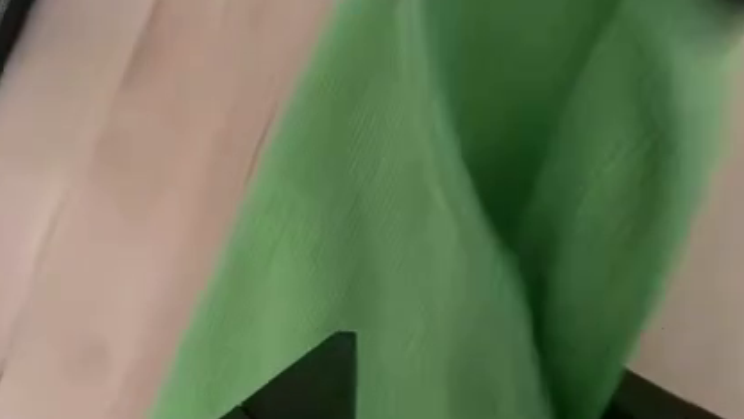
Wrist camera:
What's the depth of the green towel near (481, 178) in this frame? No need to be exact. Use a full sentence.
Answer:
The camera is separated from the green towel near (481, 178) by 16cm.
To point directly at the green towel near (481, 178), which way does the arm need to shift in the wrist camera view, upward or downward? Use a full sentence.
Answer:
In the wrist camera image, pointing straight at the green towel near (481, 178) requires the gripper to move up.
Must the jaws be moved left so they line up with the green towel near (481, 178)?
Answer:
Nope
